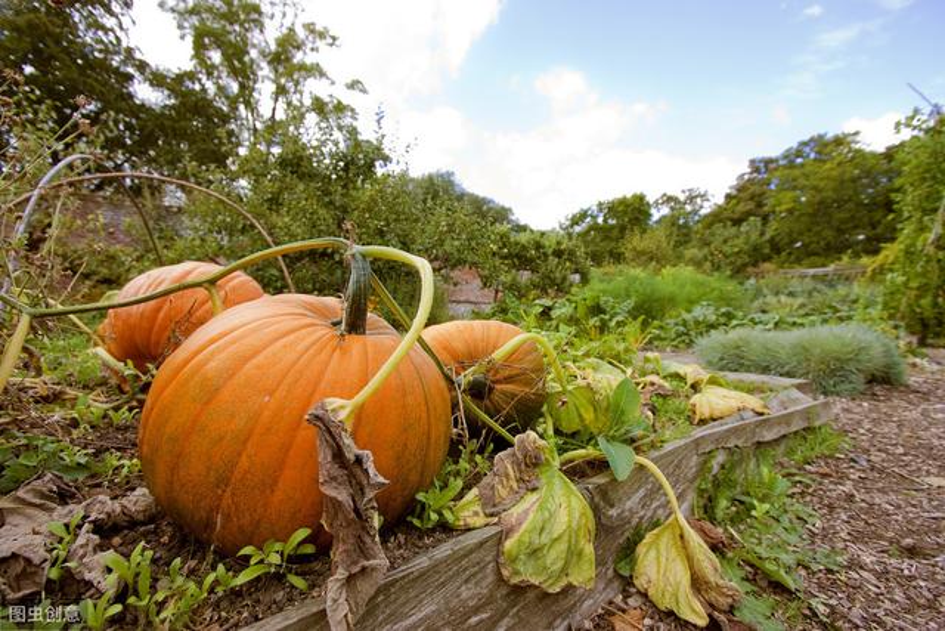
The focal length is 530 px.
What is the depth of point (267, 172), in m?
3.23
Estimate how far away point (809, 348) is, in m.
2.68
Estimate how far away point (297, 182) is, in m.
3.15
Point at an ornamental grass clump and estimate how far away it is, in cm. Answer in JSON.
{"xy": [809, 355], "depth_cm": 265.0}
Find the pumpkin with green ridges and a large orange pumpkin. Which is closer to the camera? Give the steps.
Pumpkin with green ridges: pixel (499, 379), depth ~ 105.9 cm
Large orange pumpkin: pixel (263, 427), depth ~ 75.5 cm
Depths: 75.5 < 105.9
Answer: large orange pumpkin
